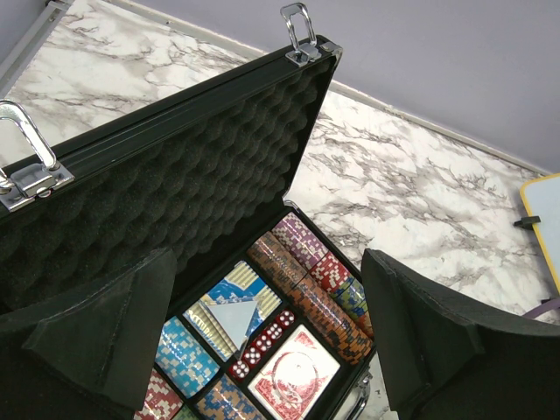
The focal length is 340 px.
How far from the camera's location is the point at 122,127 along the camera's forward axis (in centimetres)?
18.0

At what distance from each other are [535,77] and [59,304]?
77.4cm

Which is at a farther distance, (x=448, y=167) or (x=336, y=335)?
(x=448, y=167)

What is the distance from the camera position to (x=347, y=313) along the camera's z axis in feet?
1.360

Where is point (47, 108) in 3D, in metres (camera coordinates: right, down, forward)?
(-0.292, -0.132, 0.420)

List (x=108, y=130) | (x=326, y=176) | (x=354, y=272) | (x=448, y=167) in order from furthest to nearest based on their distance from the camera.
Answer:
(x=448, y=167)
(x=326, y=176)
(x=354, y=272)
(x=108, y=130)

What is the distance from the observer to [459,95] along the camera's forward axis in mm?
660

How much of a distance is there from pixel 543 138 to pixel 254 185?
704 mm

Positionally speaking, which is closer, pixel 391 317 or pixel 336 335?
pixel 391 317

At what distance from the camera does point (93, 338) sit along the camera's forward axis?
0.277ft

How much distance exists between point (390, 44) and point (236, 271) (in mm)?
473

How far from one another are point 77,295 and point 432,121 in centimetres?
75.5

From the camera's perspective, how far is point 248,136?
285 millimetres

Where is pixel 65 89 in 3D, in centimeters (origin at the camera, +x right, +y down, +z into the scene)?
(-28.3, -16.2, 44.0)

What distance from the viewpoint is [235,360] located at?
1.141 ft

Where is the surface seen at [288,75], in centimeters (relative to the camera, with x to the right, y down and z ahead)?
(0.4, -9.9, 24.4)

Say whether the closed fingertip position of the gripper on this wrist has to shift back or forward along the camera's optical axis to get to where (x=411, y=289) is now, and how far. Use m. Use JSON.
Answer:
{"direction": "back", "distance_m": 0.054}

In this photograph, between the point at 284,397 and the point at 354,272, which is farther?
the point at 354,272

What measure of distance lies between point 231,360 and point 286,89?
0.265m

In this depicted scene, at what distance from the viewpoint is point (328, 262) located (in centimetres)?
41.6

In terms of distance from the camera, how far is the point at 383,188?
57.4 centimetres

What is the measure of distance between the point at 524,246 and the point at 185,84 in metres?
0.671

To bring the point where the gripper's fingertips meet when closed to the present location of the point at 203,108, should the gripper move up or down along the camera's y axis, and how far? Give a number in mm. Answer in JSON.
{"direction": "up", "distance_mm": 81}

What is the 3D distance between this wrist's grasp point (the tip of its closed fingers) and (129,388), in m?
0.070

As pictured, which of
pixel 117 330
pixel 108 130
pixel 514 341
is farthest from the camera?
pixel 108 130

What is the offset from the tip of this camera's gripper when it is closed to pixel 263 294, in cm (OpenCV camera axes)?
(-1.5, 7.1, 23.8)

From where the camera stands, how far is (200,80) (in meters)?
0.531
